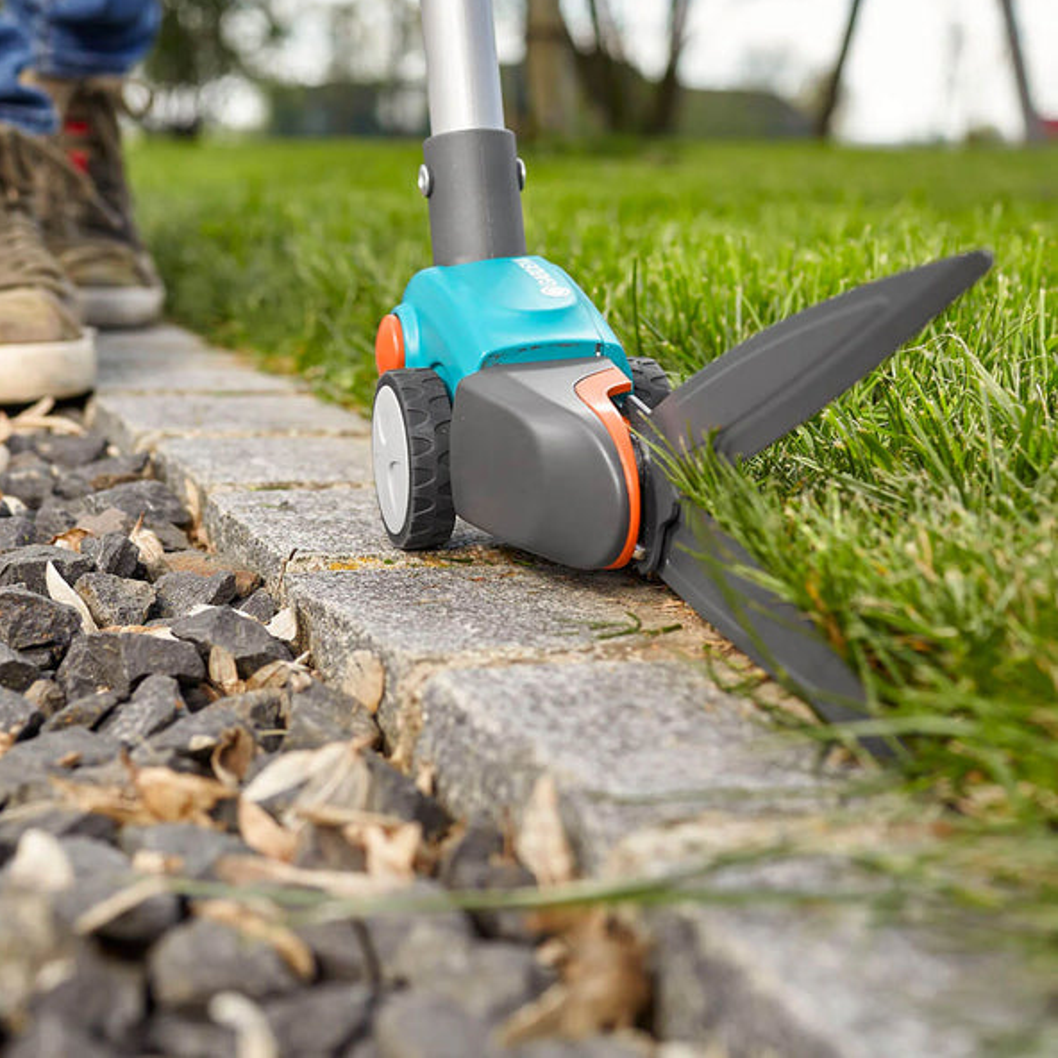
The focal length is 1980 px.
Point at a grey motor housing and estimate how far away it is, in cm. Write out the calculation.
Pixel: (540, 463)
Endpoints: (483, 370), (601, 567)
Span in pixels = sqrt((601 - 483)^2 + (567 - 370)^2) = 230 px
True span: about 8.1 cm
Depth = focal length * true span / span in pixels = 1980 * 8.1 / 230 = 69.7 cm
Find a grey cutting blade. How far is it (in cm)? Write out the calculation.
Pixel: (810, 358)
Endpoints: (667, 440), (989, 254)
Span in pixels = sqrt((989 - 667)^2 + (440 - 254)^2) = 372 px
True span: about 12.2 cm
Depth = focal length * true span / span in pixels = 1980 * 12.2 / 372 = 64.9 cm
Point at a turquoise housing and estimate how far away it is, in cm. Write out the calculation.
Pixel: (499, 319)
Endpoints: (394, 311), (604, 320)
Span in pixels = sqrt((604 - 394)^2 + (320 - 311)^2) = 210 px
True span: about 8.0 cm
Depth = focal length * true span / span in pixels = 1980 * 8.0 / 210 = 75.4 cm
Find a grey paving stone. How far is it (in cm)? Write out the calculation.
Pixel: (612, 747)
Endpoints: (422, 726), (837, 780)
Span in pixels = sqrt((837 - 422)^2 + (780 - 726)^2) = 418 px
True span: about 13.2 cm
Depth = focal length * true span / span in pixels = 1980 * 13.2 / 418 = 62.5 cm
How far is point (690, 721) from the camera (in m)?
0.634
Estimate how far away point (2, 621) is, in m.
0.757
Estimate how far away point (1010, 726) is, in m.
0.567
